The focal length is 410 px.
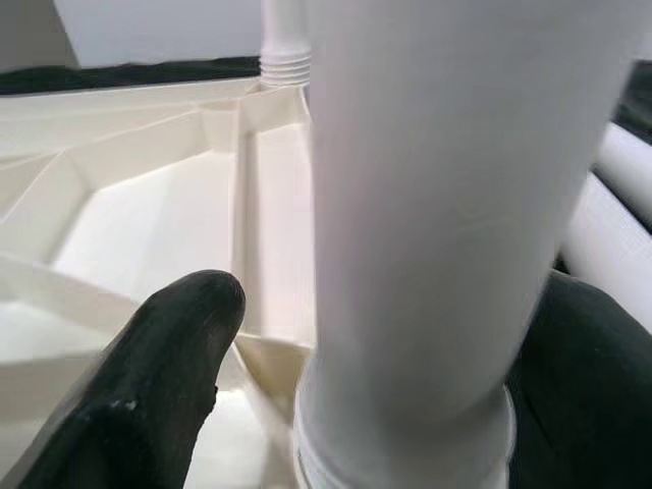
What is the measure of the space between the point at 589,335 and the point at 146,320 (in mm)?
71

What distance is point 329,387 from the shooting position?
73 millimetres

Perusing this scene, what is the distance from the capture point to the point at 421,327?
0.191 feet

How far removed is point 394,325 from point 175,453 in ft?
0.131

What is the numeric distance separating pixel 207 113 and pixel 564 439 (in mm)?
286

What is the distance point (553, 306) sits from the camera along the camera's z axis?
0.069 meters

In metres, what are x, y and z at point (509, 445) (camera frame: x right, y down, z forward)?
(0.034, 0.038, 0.076)

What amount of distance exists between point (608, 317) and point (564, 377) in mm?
12

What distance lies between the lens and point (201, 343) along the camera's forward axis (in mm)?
74

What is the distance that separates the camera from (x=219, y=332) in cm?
8.3

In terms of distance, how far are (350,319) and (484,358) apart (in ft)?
0.070

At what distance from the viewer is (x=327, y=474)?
76 mm

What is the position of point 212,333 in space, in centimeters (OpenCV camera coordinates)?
(-2.2, 1.8, 7.9)

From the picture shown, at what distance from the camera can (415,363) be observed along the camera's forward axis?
0.200 feet

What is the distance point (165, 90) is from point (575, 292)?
314 mm

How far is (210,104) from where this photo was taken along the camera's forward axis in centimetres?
29.7

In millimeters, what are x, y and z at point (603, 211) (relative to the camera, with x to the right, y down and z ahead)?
(96, -9, 143)

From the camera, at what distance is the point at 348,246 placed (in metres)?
0.059
